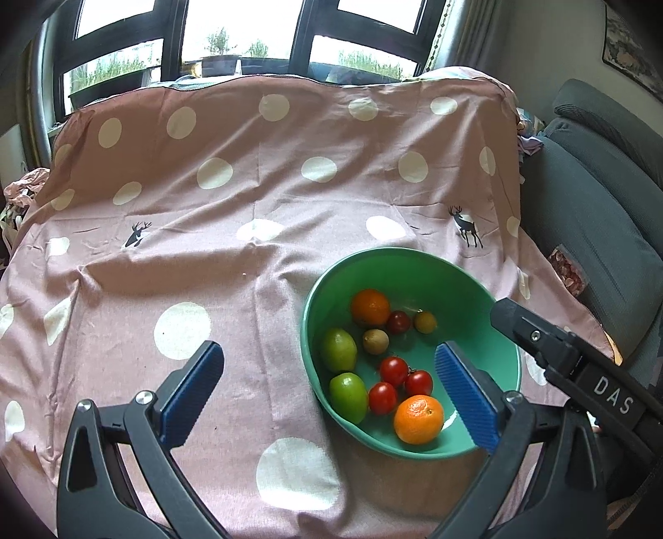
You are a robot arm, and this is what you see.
depth of the tomatoes at (394,370)
Use centimetres. Round it.
I'd estimate 22 cm.
depth of the pink dotted cloth at (207,257)
Use centimetres. Round it.
I'd estimate 27 cm.
depth of the surface at (235,106)
Use centimetres. Round it.
I'd estimate 42 cm.
depth of the surface at (361,241)
Use centimetres. Round it.
I'd estimate 38 cm.
depth of the surface at (357,412)
Use centimetres. Round it.
I'd estimate 19 cm.
depth of the surface at (418,295)
Use centimetres. Round it.
I'd estimate 28 cm.
Which of the surface at (463,359) and the surface at (402,108) is at the front, depth-wise?
The surface at (463,359) is the nearer one.
